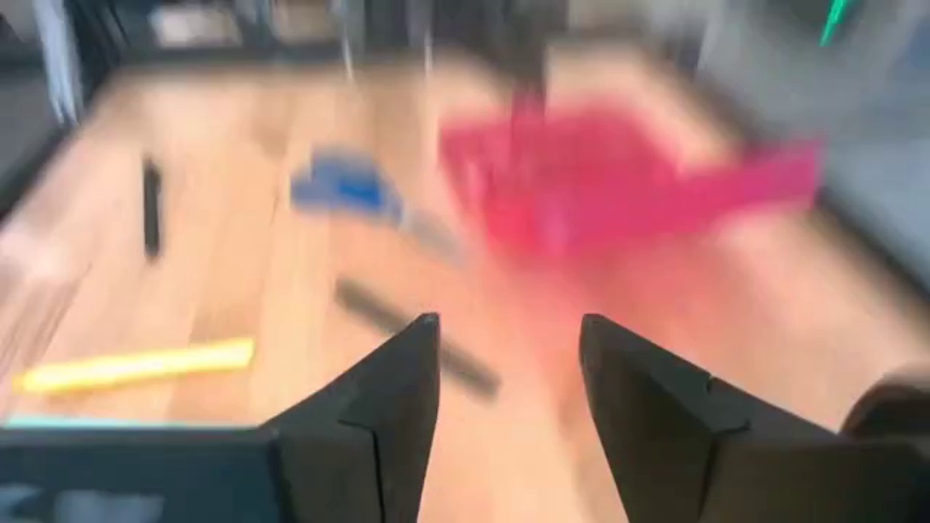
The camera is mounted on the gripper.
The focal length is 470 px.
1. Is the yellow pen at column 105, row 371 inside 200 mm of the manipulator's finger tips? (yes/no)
no
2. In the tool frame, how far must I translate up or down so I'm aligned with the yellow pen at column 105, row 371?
down 113 mm
